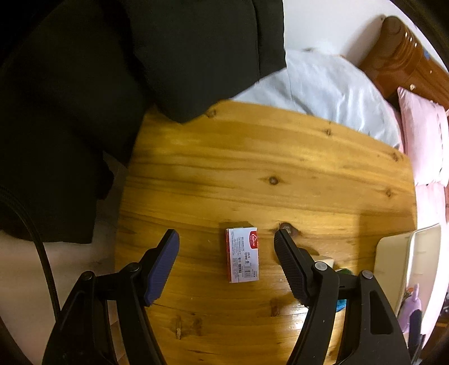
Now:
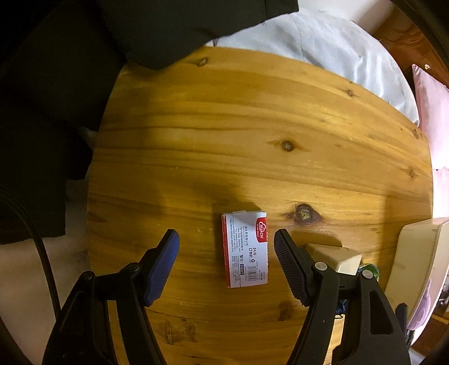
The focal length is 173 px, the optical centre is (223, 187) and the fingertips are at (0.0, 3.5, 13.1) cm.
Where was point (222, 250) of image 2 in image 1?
[226, 255]
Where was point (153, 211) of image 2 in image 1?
[173, 226]
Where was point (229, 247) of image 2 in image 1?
[231, 251]
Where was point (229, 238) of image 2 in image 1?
[231, 245]
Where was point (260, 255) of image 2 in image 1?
[253, 258]
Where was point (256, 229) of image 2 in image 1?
[250, 239]
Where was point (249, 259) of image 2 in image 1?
[245, 261]
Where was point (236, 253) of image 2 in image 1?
[235, 256]
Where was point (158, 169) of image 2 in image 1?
[177, 195]
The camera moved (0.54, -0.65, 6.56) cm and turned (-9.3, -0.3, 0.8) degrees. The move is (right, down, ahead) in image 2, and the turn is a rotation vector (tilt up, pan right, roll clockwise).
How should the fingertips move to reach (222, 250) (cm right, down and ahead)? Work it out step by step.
Same point in image 1: (226, 255)
Lens distortion: too large to triangulate
Depth: about 15.1 cm
Right of the camera: about 0.0 cm
Down from the camera: about 5.7 cm
Offset = (right, down, depth) - fingertips = (0.0, 5.7, 15.1) - (0.0, 3.5, 13.1) = (0.0, 2.2, 2.0) cm
Between the fingers? no
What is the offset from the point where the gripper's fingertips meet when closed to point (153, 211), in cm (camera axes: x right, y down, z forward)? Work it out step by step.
Same point in image 1: (173, 226)
Lens distortion: too large to triangulate
Depth: about 15.4 cm
Right of the camera: about -6.7 cm
Down from the camera: about 2.2 cm
Offset = (right, down, depth) - fingertips = (-6.7, 2.2, 15.4) - (0.0, 3.5, 13.1) = (-6.7, -1.3, 2.3) cm
Between the fingers? no
